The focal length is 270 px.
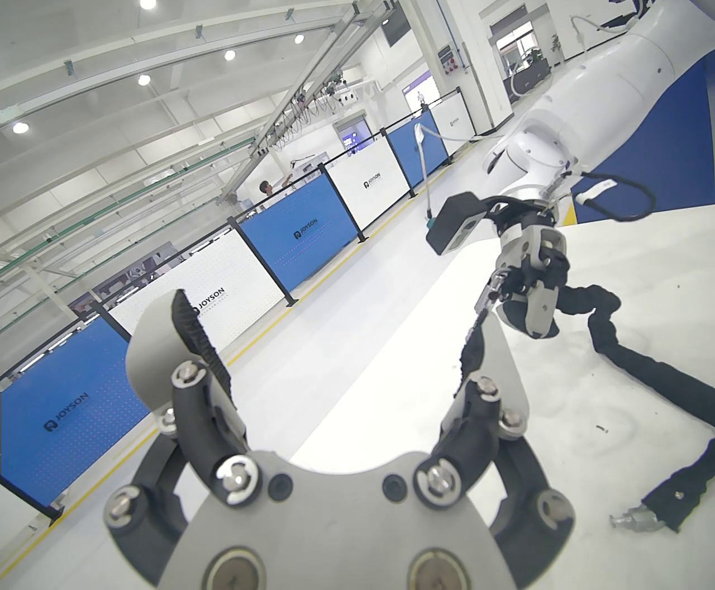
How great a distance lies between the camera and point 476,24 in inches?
164.41

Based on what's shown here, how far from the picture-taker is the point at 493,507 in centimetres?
27.3

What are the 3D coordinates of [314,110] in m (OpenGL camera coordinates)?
(-0.597, 4.209, -5.834)

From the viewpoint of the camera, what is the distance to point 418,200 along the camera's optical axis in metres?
4.193

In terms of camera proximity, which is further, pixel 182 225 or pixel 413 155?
pixel 182 225

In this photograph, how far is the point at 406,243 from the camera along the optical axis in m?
2.934

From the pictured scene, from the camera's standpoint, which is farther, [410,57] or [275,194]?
[410,57]

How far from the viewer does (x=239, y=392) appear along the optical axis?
2.138m

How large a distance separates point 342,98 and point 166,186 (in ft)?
14.059

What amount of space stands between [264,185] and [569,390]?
666.4 centimetres

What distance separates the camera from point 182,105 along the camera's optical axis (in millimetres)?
4520

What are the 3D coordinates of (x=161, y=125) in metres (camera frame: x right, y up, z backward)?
(-3.210, 3.105, -4.542)

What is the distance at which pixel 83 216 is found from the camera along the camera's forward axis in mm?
4694

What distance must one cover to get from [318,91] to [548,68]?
15.020ft

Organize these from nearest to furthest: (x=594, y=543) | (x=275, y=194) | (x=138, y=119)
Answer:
(x=594, y=543) → (x=275, y=194) → (x=138, y=119)

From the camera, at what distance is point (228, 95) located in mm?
4863

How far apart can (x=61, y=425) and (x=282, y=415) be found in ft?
6.774
